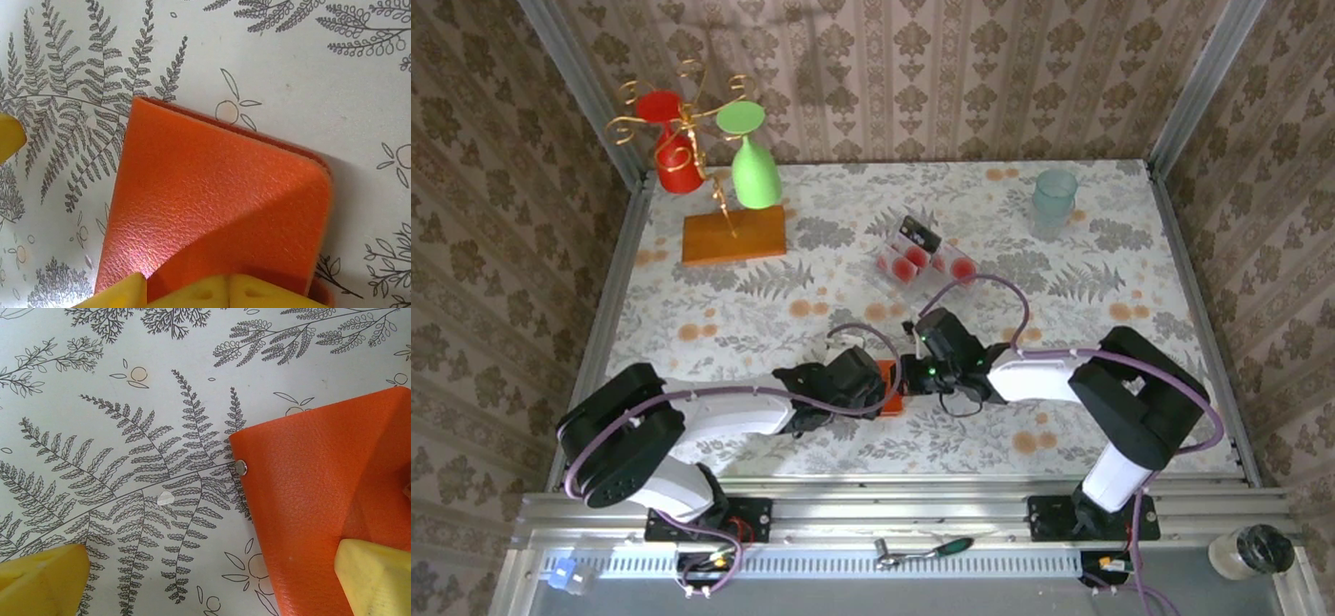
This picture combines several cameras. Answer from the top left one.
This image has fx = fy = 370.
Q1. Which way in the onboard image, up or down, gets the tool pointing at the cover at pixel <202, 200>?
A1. Up.

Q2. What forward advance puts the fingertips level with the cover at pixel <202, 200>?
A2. 1.7 cm.

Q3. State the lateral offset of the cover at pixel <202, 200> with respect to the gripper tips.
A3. Left 0.7 cm.

